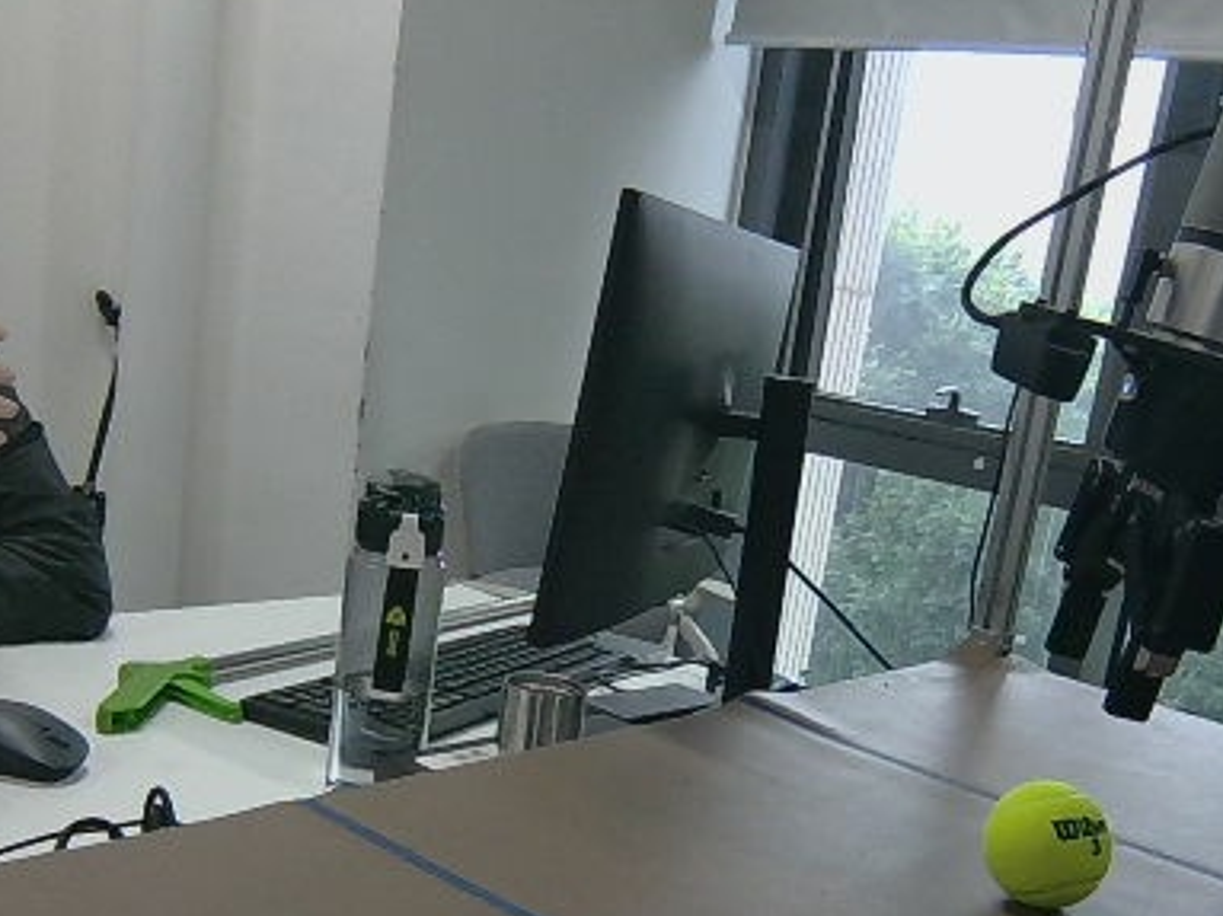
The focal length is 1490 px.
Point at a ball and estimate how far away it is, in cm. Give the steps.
Position in the image: (1045, 831)
Opposite edges: (1002, 797), (1095, 890)
Size in the image = sqrt((1095 - 1002)**2 + (890 - 797)**2) = 132 px
Actual size ~ 6.7 cm
Distance = focal length * actual size / size in the image = 1490 * 6.7 / 132 = 75.6 cm
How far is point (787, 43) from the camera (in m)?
2.707
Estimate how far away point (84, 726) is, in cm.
113.5
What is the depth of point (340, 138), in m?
2.284
